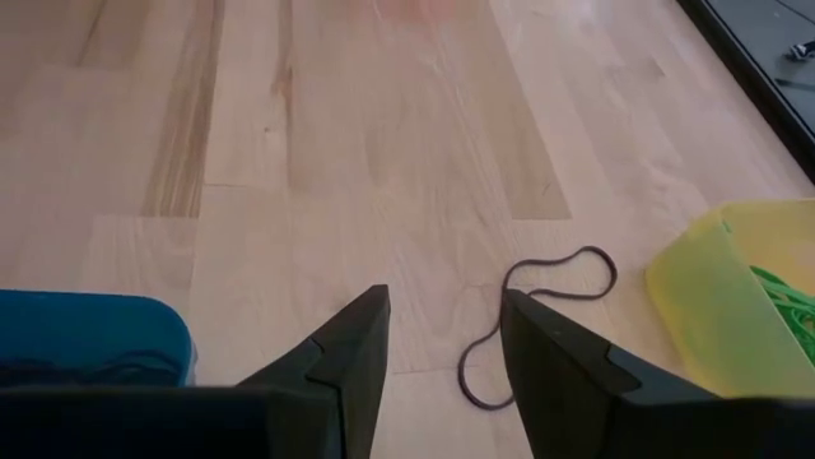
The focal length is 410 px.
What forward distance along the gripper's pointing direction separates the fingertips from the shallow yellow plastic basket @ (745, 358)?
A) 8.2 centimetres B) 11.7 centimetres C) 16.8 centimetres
A
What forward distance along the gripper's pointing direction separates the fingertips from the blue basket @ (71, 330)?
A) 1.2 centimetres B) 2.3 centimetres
B
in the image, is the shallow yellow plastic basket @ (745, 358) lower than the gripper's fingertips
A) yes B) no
A
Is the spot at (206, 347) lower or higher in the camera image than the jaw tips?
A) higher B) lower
B
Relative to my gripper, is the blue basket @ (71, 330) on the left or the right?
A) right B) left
B
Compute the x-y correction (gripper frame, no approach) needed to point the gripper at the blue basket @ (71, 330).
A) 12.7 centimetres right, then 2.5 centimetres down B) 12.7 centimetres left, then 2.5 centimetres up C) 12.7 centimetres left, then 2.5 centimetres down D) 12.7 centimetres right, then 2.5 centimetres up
C
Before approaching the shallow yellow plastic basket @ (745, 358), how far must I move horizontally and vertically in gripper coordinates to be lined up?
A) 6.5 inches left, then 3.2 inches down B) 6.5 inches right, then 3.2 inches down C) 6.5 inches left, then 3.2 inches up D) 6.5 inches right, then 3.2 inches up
B
